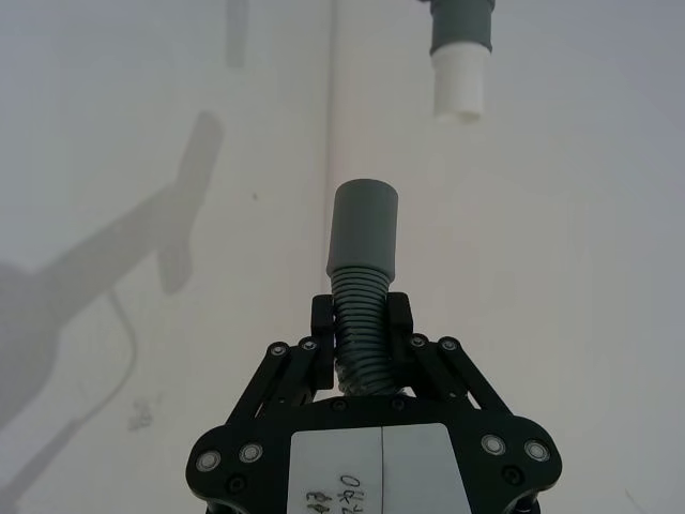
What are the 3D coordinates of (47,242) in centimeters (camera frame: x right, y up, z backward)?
(-11.3, 0.5, -15.9)

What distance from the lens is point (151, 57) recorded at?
19.2 centimetres

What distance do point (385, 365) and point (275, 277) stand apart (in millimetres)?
190

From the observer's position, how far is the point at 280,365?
0.148 m

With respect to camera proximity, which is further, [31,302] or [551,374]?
[551,374]

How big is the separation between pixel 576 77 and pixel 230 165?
0.353 metres

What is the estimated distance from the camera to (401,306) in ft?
0.531

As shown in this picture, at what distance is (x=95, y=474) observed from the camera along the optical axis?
191mm

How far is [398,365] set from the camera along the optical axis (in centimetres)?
14.5

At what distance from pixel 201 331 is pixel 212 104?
0.132m

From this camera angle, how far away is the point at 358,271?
0.169 metres

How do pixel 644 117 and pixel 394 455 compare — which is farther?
pixel 644 117

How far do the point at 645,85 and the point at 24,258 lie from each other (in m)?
0.500

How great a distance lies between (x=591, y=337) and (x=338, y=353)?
0.344 metres

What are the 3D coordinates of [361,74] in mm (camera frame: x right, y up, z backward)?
(17, 186, -427)

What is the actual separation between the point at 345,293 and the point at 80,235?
111mm

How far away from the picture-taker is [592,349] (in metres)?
0.399

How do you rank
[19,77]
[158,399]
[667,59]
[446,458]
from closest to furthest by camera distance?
[446,458]
[19,77]
[158,399]
[667,59]

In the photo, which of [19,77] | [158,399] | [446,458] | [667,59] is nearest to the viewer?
[446,458]

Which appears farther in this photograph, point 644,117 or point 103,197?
point 644,117

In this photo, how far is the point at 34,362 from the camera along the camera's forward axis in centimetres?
16.1

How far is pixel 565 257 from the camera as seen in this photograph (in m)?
0.411

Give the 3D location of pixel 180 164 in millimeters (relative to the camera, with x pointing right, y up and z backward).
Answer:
(-85, 48, -218)
